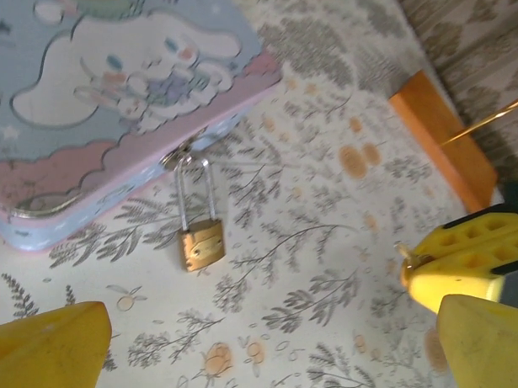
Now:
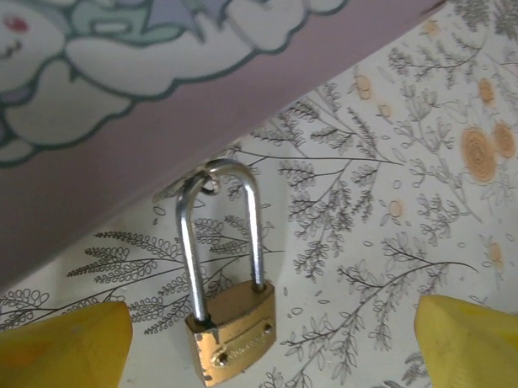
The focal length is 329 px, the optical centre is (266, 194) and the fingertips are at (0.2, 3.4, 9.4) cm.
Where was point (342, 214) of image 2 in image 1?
[260, 194]
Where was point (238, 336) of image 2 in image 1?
[204, 240]
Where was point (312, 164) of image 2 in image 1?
[240, 167]
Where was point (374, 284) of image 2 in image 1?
[285, 234]
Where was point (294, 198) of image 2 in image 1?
[230, 185]
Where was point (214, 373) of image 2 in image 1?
[193, 261]
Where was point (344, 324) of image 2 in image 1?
[268, 255]
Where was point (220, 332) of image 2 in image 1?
[195, 234]
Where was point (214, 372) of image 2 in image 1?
[193, 260]
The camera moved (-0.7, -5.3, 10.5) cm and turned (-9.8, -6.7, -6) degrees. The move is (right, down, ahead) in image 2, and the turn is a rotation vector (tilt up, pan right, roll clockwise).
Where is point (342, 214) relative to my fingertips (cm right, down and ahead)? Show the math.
Same point in image 1: (260, 194)
Lens distortion: small
Corrected for the turn = (260, 194) rotated by (9.8, 6.7, 6) degrees = (302, 138)
Parallax in y = 138 - 214 = -76 px
Pixels from centre = 138 - 194 = -56 px
Depth = (focal length * move down - pixels from centre * move ahead) / parallax = (329 * (-5.3) - (-56) * 10.5) / (-76) = (-1743.7 - (-588)) / (-76) = -1155.7 / (-76) = 15.2 cm
Right of the camera = (x - centre x) * depth / focal length = (342 - 266) * 15.2 / 329 = 3.5 cm
Down from the camera = (y - centre y) * depth / focal length = (214 - 194) * 15.2 / 329 = 0.9 cm
Offset = (right, down, depth) - fingertips = (3.5, 0.9, 15.2) - (0.2, 3.4, 9.4) = (3.3, -2.5, 5.8) cm
Is that point where the fingertips would close? no
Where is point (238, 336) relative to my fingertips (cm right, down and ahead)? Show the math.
Same point in image 1: (204, 240)
Lens distortion: small
Corrected for the turn = (204, 240) rotated by (9.8, 6.7, 6) degrees = (242, 179)
Parallax in y = 179 - 336 = -157 px
Pixels from centre = 179 - 194 = -15 px
Depth = (focal length * move down - pixels from centre * move ahead) / parallax = (329 * (-5.3) - (-15) * 10.5) / (-157) = (-1743.7 - (-157.5)) / (-157) = -1586.2 / (-157) = 10.1 cm
Right of the camera = (x - centre x) * depth / focal length = (238 - 266) * 10.1 / 329 = -0.9 cm
Down from the camera = (y - centre y) * depth / focal length = (336 - 194) * 10.1 / 329 = 4.4 cm
Offset = (right, down, depth) - fingertips = (-0.9, 4.4, 10.1) - (0.2, 3.4, 9.4) = (-1.1, 1.0, 0.7) cm
Is that point where the fingertips would close? maybe
